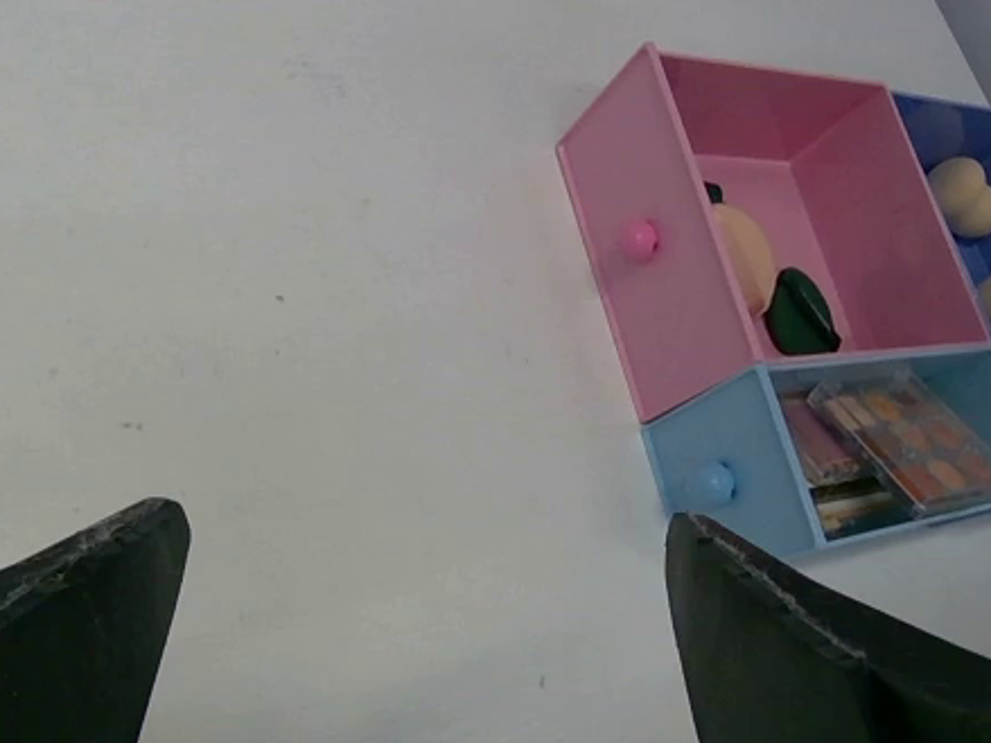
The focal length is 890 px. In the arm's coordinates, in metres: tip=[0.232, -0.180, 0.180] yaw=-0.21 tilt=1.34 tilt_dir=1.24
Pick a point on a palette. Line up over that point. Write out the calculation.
Palette: pixel (890, 418)
Spot straight below the gripper: (201, 671)
Gap right in the picture ~ 0.271 m
Gap up in the picture ~ 0.121 m
Picture right, in the arm's axes = (cos(yaw), sin(yaw)) = (cos(-0.21), sin(-0.21)) = (0.978, -0.208)
Picture up, in the arm's axes = (-sin(yaw), cos(yaw)) = (0.208, 0.978)
Move = gap right * picture right + gap up * picture up = 0.271 * (0.978, -0.208) + 0.121 * (0.208, 0.978) = (0.290, 0.062) m
Target = tip + move = (0.232, -0.180) + (0.290, 0.062) = (0.522, -0.118) m
Distance to move = sqrt(0.290**2 + 0.062**2) = 0.297 m
Lined up already (within 0.02 m)? 0.297 >= 0.02, so no
